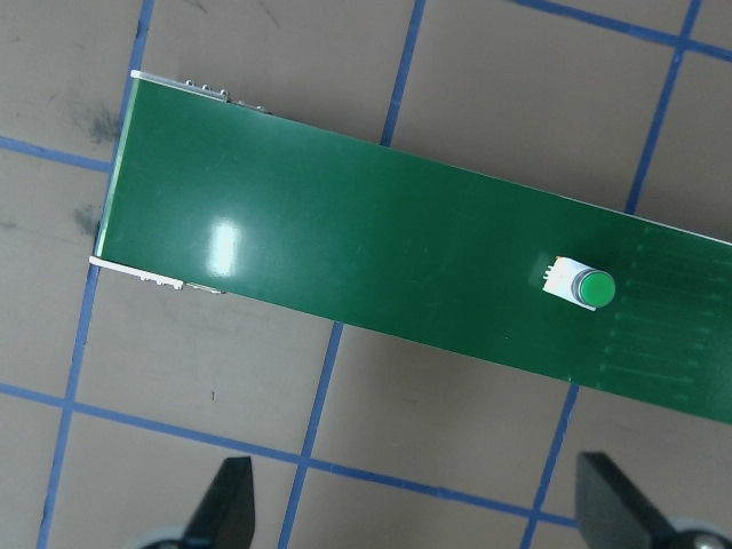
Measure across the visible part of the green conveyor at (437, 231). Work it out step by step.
True size ≈ 14.6 cm
Edges: (410, 339), (454, 167)
Size in the image = √((454 - 410)² + (339 - 167)²) = 178 px
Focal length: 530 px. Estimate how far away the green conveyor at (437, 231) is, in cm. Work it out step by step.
Distance from the camera = focal length × true size / size in the image = 530 × 14.6 / 178 = 43.5 cm
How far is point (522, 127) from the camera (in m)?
0.50
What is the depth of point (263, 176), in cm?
43.1
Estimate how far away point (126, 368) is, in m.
0.52
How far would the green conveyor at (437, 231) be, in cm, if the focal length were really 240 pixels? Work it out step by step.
Distance from the camera = focal length × true size / size in the image = 240 × 14.6 / 178 = 19.7 cm
